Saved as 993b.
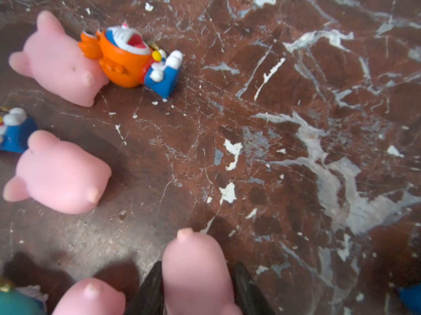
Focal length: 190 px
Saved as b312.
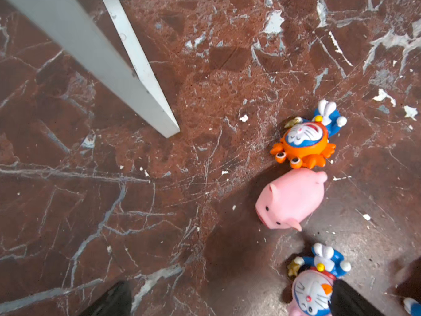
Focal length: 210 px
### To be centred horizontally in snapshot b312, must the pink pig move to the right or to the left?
left

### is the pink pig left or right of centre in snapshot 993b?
left

